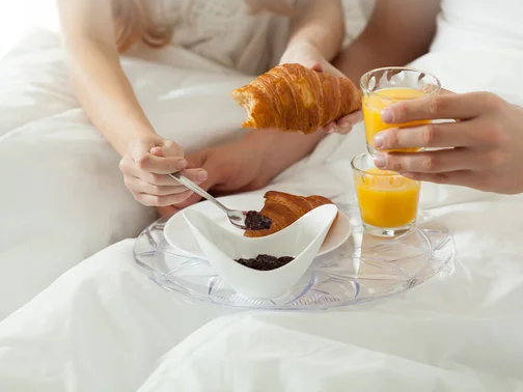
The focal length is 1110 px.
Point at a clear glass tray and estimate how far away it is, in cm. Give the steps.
Position in the image: (327, 270)
Edges: (149, 276), (451, 257)
Apparent size = √((451 - 149)² + (276 - 257)²) = 303 px
True size ≈ 29.7 cm
Depth = focal length · true size / apparent size = 1110 · 29.7 / 303 = 108.8 cm
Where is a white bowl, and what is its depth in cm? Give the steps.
Position in the image: (268, 245)
Edges: (203, 255), (321, 245)
Apparent size = √((321 - 203)² + (255 - 245)²) = 118 px
True size ≈ 11.6 cm
Depth = focal length · true size / apparent size = 1110 · 11.6 / 118 = 109.1 cm
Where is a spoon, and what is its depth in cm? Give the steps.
Position in the image: (231, 214)
Edges: (169, 174), (268, 228)
Apparent size = √((268 - 169)² + (228 - 174)²) = 113 px
True size ≈ 11.6 cm
Depth = focal length · true size / apparent size = 1110 · 11.6 / 113 = 113.9 cm
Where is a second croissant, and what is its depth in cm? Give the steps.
Position in the image: (296, 99)
Edges: (234, 99), (360, 96)
Apparent size = √((360 - 234)² + (99 - 96)²) = 126 px
True size ≈ 13.0 cm
Depth = focal length · true size / apparent size = 1110 · 13.0 / 126 = 114.5 cm
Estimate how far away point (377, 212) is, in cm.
114.8
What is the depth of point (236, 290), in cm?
105.3
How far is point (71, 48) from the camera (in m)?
1.37
